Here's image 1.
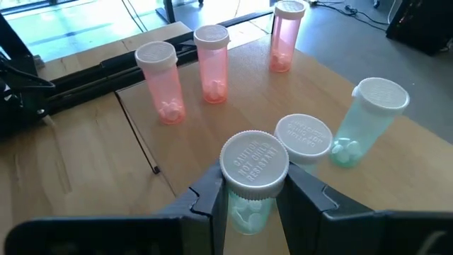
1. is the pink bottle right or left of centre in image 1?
left
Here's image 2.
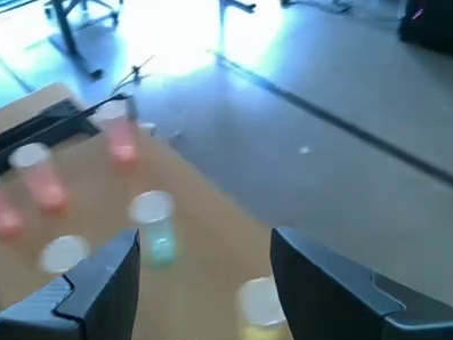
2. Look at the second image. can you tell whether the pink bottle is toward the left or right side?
left
